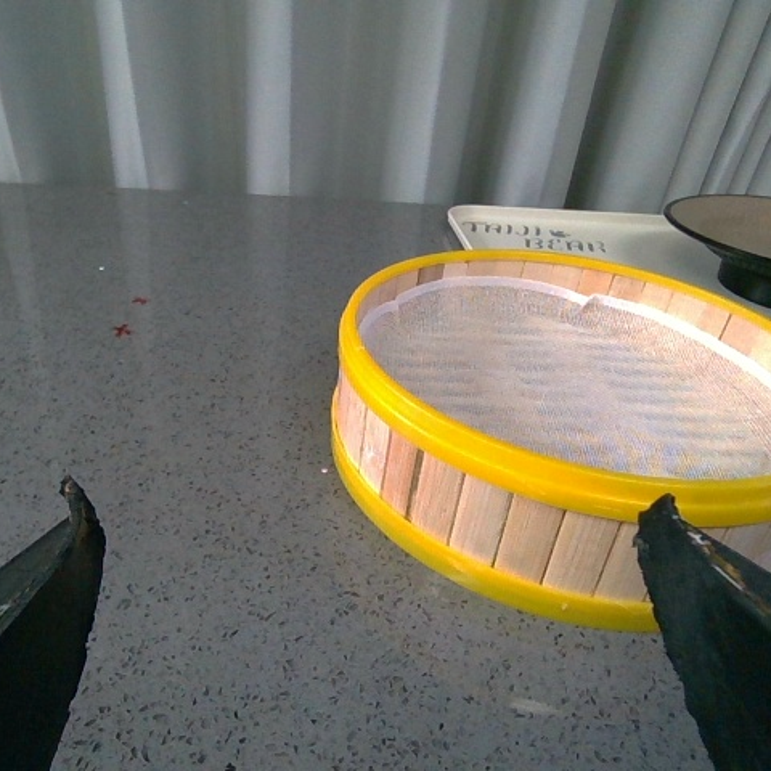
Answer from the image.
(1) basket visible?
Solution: yes
